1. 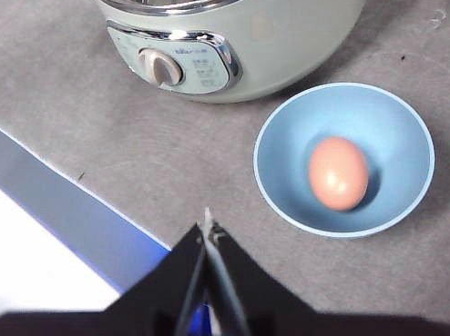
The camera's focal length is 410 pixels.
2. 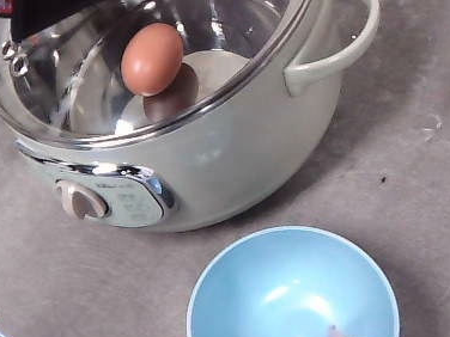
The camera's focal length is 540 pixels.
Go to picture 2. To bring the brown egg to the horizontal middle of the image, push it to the right.
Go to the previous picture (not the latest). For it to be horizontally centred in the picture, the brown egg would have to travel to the left.
